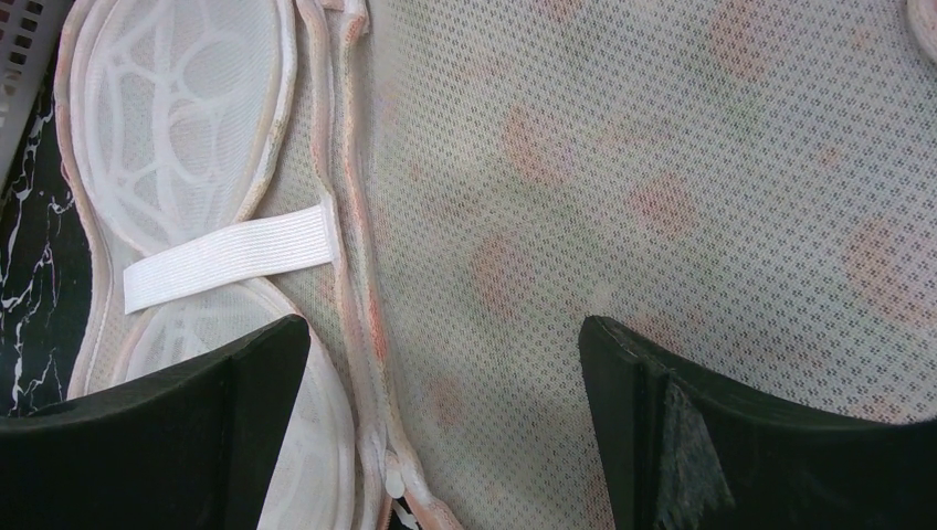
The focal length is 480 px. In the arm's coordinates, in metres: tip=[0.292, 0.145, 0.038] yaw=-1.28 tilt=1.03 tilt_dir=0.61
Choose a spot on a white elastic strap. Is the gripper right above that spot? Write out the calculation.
White elastic strap: at (274, 245)
Spot straight below the gripper: (476, 322)
Offset right in the image ≈ -0.072 m
Offset up in the image ≈ 0.029 m
Image right, in the arm's axes = (cos(yaw), sin(yaw)) = (cos(-1.28), sin(-1.28)) = (0.287, -0.958)
Image up, in the arm's axes = (-sin(yaw), cos(yaw)) = (0.958, 0.287)
Move = offset right × image right + offset up × image up = -0.072 × (0.287, -0.958) + 0.029 × (0.958, 0.287) = (0.007, 0.077) m
Goal = tip + move = (0.292, 0.145) + (0.007, 0.077) = (0.299, 0.222) m
Distance to move = √(0.007² + 0.077²) = 0.077 m
Lined up (within 0.02 m)? 0.077 ≥ 0.02, so no
